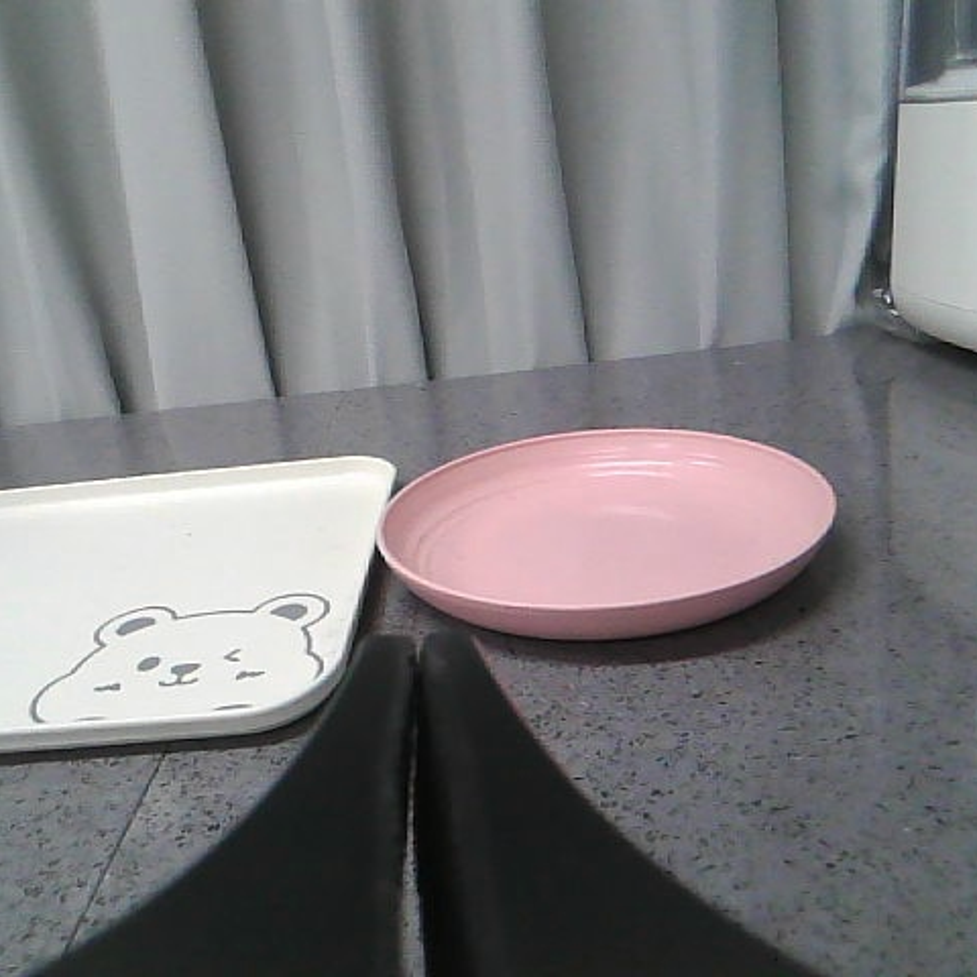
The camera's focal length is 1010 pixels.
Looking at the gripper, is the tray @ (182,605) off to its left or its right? left
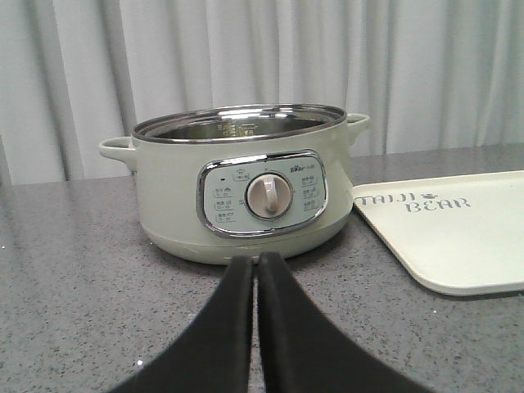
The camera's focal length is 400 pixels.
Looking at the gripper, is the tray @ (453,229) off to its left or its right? right
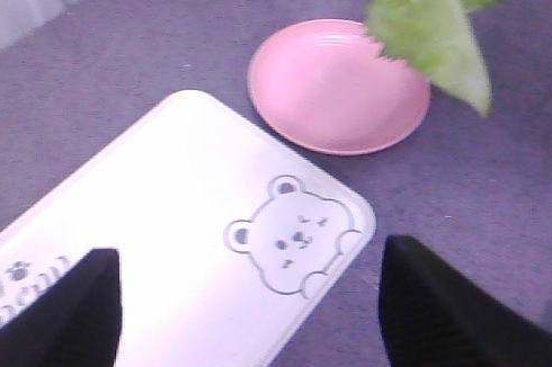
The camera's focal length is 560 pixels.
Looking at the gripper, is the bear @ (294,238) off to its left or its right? right
